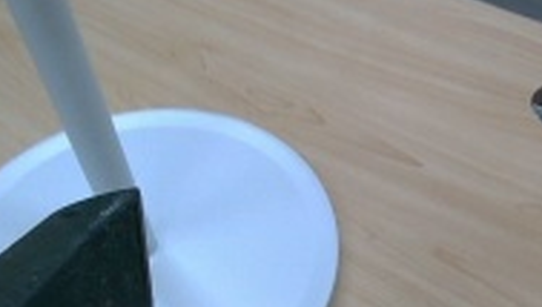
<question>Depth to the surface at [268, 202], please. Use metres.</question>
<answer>Around 0.356 metres.</answer>
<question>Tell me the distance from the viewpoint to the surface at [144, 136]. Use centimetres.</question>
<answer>Around 39.8 centimetres.</answer>
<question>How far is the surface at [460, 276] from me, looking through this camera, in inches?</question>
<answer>Around 12.8 inches.</answer>
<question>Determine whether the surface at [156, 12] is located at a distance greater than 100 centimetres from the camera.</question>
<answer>No.</answer>
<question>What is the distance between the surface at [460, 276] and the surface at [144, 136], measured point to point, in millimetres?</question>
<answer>Around 207 millimetres.</answer>
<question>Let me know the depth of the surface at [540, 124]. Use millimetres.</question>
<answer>Around 399 millimetres.</answer>
